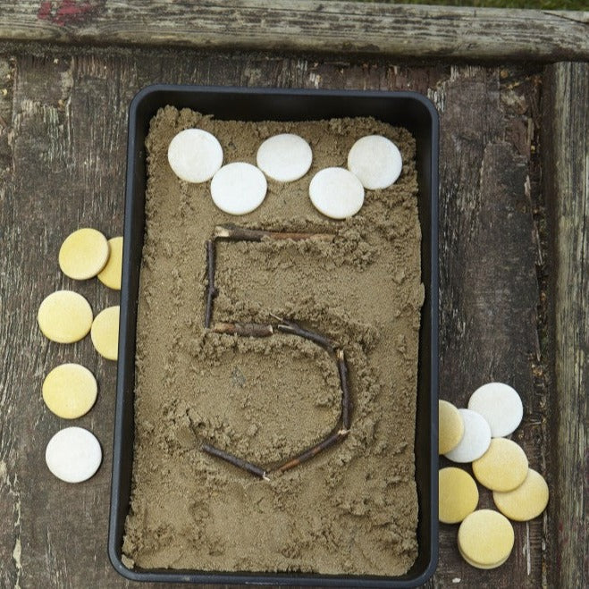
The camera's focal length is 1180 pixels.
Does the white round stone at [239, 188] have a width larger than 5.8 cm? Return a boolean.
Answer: False
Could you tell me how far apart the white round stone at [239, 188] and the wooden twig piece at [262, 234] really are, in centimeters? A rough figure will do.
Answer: 4
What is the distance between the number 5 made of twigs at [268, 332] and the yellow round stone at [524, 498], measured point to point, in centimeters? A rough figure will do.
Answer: 24
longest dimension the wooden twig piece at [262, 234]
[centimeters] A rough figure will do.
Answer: 9
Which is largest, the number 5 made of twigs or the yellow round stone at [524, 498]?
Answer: number 5 made of twigs
